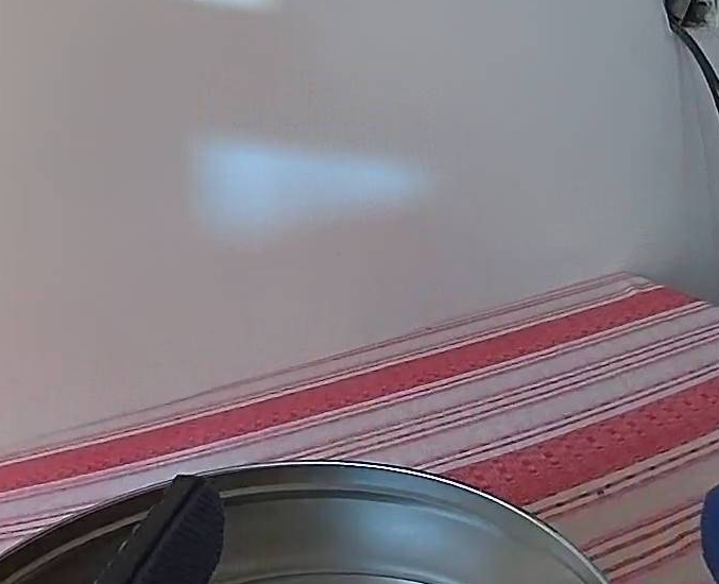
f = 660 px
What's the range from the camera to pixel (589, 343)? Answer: about 18.6 in
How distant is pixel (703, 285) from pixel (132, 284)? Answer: about 22.5 in
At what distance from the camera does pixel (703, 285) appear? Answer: about 25.2 in
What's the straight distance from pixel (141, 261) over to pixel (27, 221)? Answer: about 4.2 in
